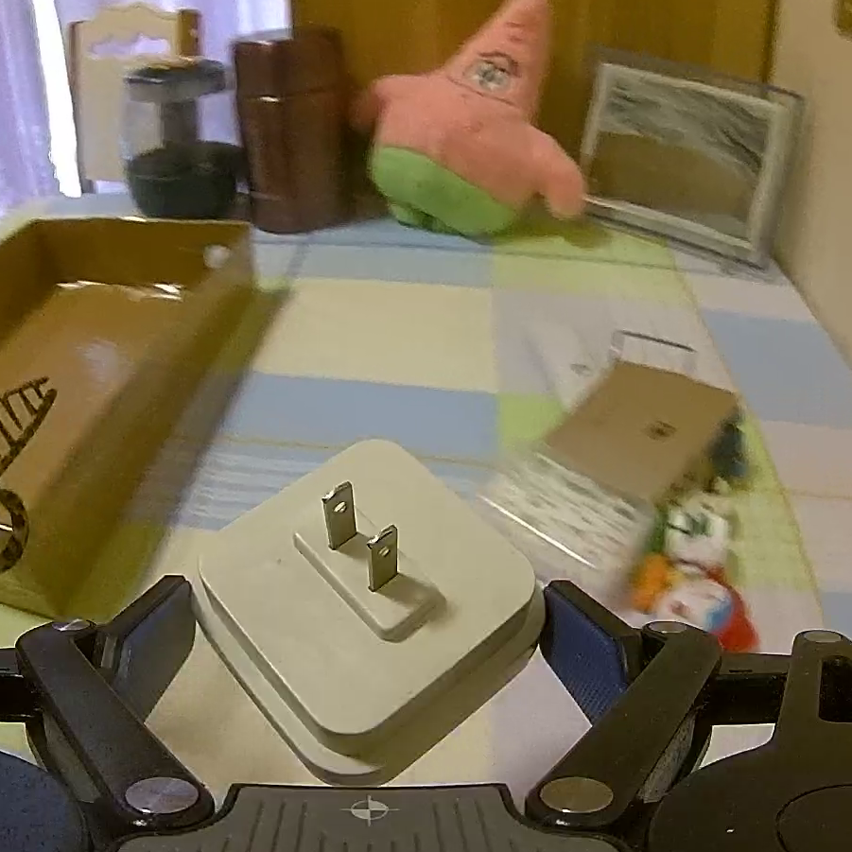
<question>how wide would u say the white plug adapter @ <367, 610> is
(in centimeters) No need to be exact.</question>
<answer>Approx. 5cm.</answer>
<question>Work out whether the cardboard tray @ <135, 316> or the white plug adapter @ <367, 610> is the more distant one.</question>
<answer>The cardboard tray.</answer>
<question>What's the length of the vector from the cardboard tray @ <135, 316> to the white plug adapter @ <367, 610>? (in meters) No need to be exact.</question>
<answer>Approx. 0.48m.</answer>
